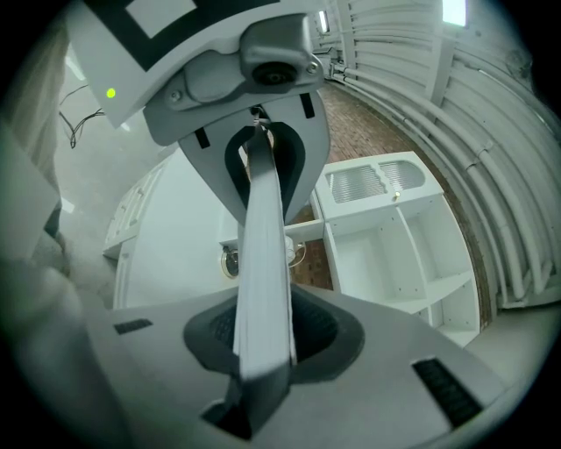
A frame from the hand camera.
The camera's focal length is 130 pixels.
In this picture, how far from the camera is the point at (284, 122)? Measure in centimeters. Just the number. 6.6
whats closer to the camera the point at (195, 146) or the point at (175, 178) point at (195, 146)
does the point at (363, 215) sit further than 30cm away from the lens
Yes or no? Yes
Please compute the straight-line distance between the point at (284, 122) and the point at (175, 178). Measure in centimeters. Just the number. 55.9
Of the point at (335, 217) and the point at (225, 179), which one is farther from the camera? point at (335, 217)
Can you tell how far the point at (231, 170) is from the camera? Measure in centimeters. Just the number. 8.3
